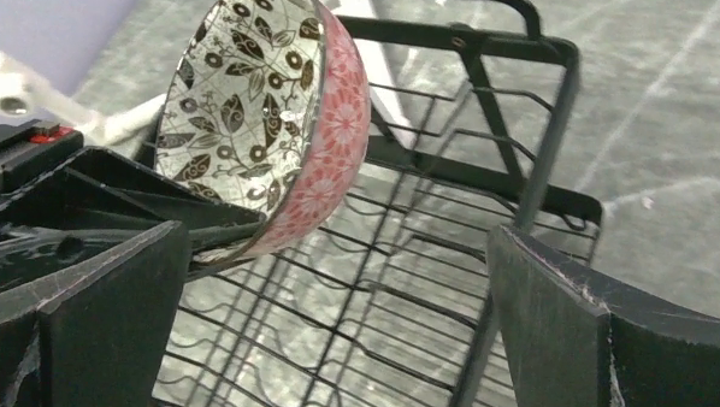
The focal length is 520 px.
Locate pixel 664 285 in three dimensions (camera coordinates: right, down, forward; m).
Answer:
(0.223, 0.060, 0.387)

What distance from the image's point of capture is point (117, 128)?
0.657 meters

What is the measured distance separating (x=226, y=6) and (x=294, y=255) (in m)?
0.318

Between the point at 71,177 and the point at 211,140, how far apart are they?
0.065 meters

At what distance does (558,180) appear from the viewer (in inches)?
17.53

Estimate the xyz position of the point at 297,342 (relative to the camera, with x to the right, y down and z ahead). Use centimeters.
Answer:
(-5.6, 12.4, 48.0)

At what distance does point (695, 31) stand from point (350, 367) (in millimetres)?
417

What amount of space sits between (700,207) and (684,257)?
41 mm

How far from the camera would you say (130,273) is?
11.3cm

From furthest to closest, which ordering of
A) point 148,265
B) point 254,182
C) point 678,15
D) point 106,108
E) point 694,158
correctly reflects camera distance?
point 106,108, point 678,15, point 694,158, point 254,182, point 148,265

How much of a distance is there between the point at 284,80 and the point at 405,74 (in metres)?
0.338

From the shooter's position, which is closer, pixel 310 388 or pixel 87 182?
pixel 87 182

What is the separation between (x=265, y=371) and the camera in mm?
481

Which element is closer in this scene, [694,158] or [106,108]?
[694,158]

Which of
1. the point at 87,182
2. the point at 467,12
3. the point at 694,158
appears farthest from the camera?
the point at 467,12

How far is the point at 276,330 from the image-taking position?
1.612 feet

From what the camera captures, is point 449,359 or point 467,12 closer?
point 449,359

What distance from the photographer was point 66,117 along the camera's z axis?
2.022 feet

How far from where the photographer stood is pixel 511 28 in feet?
1.707

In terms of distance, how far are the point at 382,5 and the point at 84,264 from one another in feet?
1.825

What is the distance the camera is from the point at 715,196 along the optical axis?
1.296ft

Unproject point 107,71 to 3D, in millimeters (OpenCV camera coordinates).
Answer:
(-374, -195, 757)

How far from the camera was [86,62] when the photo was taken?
0.789m
